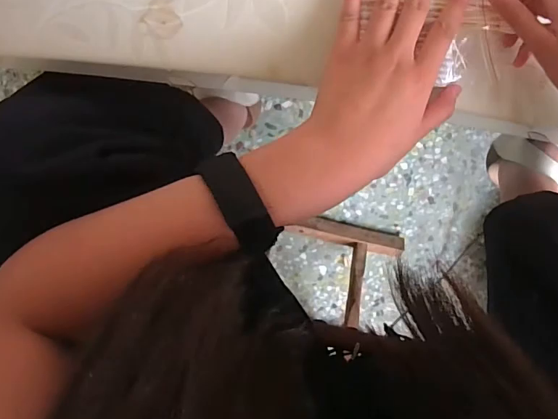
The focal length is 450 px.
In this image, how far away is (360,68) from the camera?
0.26 m

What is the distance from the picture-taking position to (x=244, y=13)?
289 millimetres

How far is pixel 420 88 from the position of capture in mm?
262

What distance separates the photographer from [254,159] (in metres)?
0.24

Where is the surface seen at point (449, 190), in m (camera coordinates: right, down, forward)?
(0.298, -0.029, 0.743)

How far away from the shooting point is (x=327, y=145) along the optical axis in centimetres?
24.5

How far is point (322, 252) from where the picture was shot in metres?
0.81

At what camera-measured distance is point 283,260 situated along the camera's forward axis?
0.81 metres

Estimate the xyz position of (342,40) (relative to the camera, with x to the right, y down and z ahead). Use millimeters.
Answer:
(40, -107, 268)

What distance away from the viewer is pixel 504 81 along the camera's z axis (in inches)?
11.38

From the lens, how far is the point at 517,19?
0.767ft

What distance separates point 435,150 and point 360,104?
522 millimetres

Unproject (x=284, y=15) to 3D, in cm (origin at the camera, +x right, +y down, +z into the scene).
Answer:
(0.3, -13.3, 28.8)
